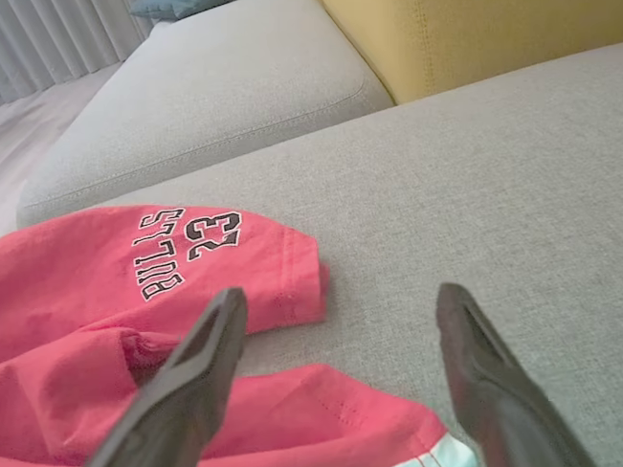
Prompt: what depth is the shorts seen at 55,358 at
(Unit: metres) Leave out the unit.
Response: 0.19

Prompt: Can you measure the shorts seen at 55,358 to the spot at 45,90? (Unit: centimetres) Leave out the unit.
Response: 402

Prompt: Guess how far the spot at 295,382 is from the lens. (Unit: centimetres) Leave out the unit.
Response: 19

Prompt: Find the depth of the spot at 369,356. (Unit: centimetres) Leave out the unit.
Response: 21

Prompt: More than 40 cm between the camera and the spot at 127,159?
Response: yes

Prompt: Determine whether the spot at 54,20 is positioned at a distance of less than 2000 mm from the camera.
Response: no

